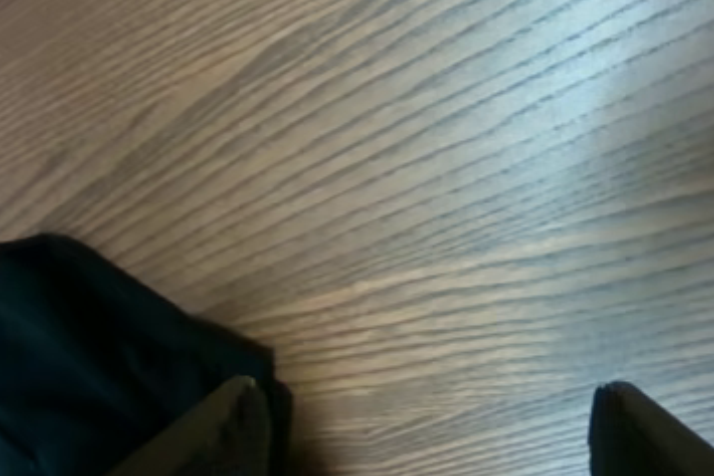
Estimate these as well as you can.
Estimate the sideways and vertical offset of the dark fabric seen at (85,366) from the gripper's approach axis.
left 17.9 cm, then down 16.0 cm
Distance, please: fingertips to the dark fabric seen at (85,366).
about 30.9 cm
